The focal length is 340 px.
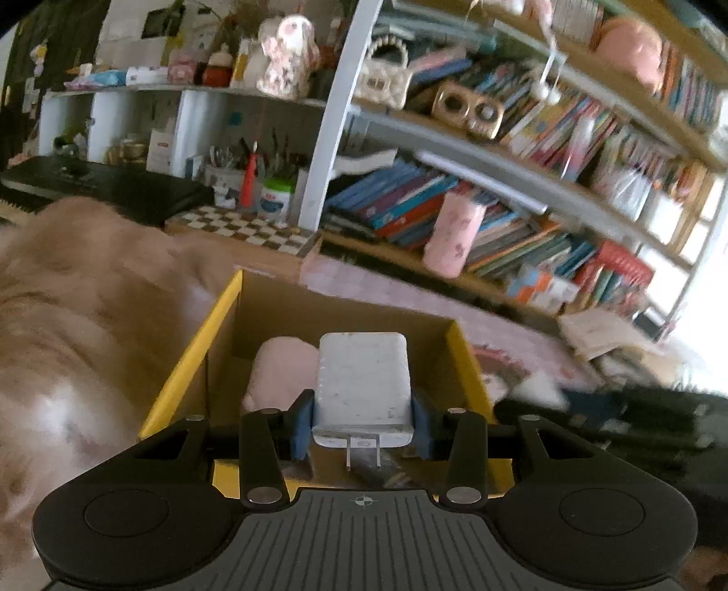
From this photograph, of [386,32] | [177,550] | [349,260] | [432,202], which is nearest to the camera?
[177,550]

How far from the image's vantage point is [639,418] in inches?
5.39

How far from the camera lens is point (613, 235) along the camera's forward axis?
827 millimetres

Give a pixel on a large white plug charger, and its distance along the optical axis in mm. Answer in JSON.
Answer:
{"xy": [362, 387], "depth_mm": 133}

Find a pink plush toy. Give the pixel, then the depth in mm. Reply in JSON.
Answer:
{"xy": [282, 368], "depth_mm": 298}

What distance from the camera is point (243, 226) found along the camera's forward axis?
1.984ft

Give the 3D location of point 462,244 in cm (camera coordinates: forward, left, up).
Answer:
(66.0, -19.7, 13.9)

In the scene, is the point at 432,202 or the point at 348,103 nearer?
the point at 348,103

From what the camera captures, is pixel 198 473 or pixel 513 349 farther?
pixel 513 349

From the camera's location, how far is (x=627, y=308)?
677 millimetres

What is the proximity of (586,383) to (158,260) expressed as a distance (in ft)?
2.432

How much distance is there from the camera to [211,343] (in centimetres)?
26.4

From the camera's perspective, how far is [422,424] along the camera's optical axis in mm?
110

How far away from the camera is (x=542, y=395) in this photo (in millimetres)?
152

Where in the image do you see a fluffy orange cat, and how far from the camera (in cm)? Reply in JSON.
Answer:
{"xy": [82, 318], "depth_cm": 18.7}

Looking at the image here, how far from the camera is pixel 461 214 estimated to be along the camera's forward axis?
2.065 ft

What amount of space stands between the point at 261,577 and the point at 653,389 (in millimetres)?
212

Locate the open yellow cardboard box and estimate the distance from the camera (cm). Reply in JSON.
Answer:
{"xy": [196, 350], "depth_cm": 22.4}

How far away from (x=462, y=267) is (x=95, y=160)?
1.174 m

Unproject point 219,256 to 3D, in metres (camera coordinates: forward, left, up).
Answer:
(0.518, 0.240, 0.094)

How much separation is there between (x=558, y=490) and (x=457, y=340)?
0.948 ft
